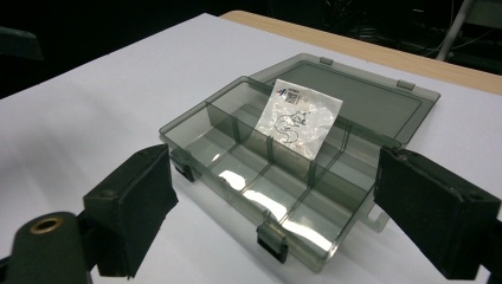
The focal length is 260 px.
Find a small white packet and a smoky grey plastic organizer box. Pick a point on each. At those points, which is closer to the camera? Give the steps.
Small white packet: pixel (300, 111), depth ≈ 27.2 cm
Smoky grey plastic organizer box: pixel (303, 198), depth ≈ 24.0 cm
Depths: 24.0 < 27.2
Closer to the camera: smoky grey plastic organizer box
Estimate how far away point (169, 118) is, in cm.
34.2
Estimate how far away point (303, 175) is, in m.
0.24
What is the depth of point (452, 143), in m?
0.27
